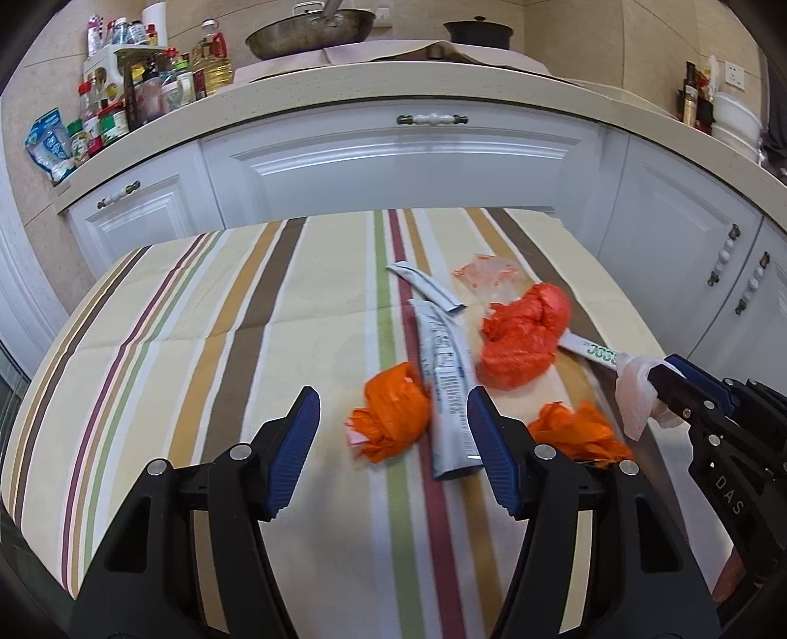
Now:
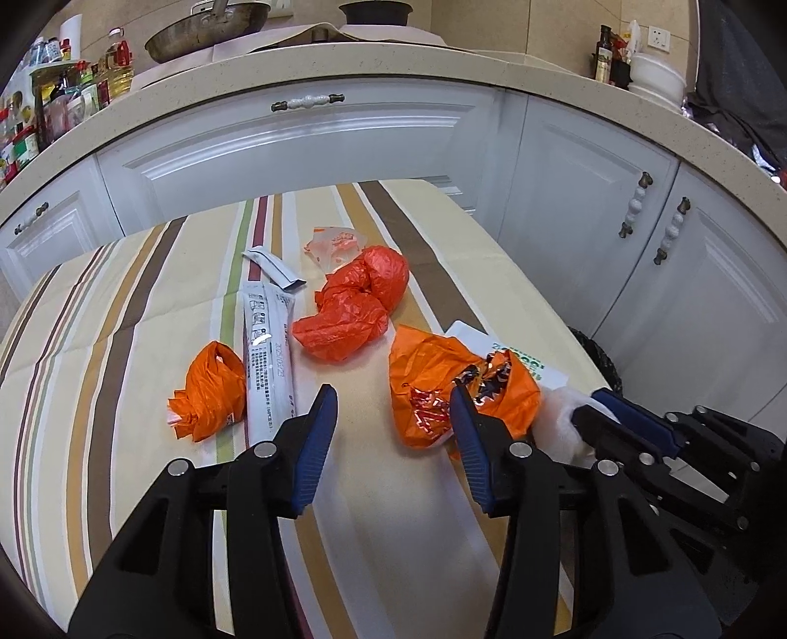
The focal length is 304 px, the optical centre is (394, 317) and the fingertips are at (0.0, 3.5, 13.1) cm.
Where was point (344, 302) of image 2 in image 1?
[529, 332]
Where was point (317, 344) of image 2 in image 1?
[509, 370]
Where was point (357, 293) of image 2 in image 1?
[535, 326]
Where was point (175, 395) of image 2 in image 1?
[356, 414]
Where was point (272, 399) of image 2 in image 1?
[467, 423]
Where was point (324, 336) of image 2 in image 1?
[518, 363]
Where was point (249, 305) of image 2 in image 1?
[429, 327]
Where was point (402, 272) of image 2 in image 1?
[568, 310]
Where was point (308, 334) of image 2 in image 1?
[502, 359]
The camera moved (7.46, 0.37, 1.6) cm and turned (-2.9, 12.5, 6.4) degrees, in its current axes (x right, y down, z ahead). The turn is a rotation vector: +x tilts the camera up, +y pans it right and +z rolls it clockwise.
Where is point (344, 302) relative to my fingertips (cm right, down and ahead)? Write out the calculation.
Match in image 1: (529, 332)
Lens distortion: too large to triangulate
Estimated depth: about 17.9 cm
Right of the camera = (x - centre x) * depth / focal length = (344 - 394) * 17.9 / 304 = -2.9 cm
Down from the camera = (y - centre y) * depth / focal length = (302 - 317) * 17.9 / 304 = -0.9 cm
From the fingertips = (right, down, depth) - fingertips = (-2.9, -0.9, 17.9) - (0.0, 3.5, 13.1) = (-2.9, -4.4, 4.8) cm
Between the fingers? no
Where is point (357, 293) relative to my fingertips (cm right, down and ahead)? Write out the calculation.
Match in image 1: (535, 326)
Lens distortion: too large to triangulate
Estimated depth: about 18.6 cm
Right of the camera = (x - centre x) * depth / focal length = (357 - 394) * 18.6 / 304 = -2.3 cm
Down from the camera = (y - centre y) * depth / focal length = (293 - 317) * 18.6 / 304 = -1.5 cm
From the fingertips = (right, down, depth) - fingertips = (-2.3, -1.5, 18.6) - (0.0, 3.5, 13.1) = (-2.3, -5.0, 5.5) cm
Between the fingers? no
